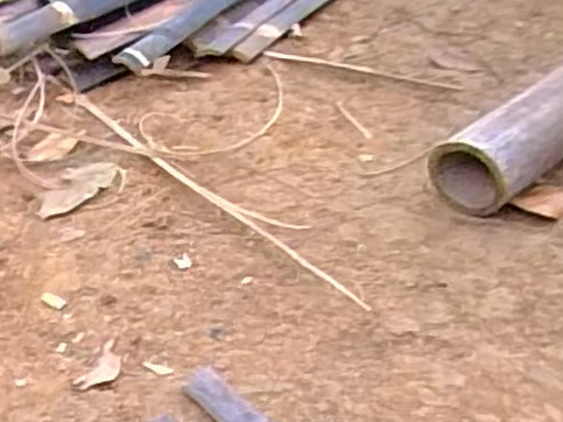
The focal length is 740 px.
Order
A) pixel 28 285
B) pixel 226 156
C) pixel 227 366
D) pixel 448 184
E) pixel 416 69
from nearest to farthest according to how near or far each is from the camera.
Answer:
pixel 227 366 < pixel 28 285 < pixel 448 184 < pixel 226 156 < pixel 416 69

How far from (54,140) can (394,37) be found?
0.555 meters

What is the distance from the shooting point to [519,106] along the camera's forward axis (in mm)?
864

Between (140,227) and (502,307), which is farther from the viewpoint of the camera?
(140,227)

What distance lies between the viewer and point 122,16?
113.4 cm

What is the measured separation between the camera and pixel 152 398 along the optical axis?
670mm

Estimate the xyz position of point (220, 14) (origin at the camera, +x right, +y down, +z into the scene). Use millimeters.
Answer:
(-99, -321, 1192)

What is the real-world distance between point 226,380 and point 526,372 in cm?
26.9

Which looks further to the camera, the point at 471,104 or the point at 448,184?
the point at 471,104

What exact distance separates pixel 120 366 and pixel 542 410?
0.377 m

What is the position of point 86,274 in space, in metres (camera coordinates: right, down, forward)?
(-0.209, 0.068, 0.793)

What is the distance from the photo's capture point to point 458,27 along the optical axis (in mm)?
1201

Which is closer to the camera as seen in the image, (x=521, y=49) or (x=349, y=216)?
(x=349, y=216)

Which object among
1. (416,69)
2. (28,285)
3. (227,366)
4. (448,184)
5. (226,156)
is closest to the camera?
(227,366)

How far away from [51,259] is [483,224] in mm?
482

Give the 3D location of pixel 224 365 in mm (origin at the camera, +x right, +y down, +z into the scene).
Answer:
(-53, 142, 695)

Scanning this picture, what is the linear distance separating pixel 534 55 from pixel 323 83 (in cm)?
31.8

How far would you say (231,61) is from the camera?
1163 mm

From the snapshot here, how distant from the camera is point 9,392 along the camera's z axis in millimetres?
681

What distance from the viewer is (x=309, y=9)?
4.122ft

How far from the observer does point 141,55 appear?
3.497 feet

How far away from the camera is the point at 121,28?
1.116 metres

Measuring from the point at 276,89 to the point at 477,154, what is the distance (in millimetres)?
365
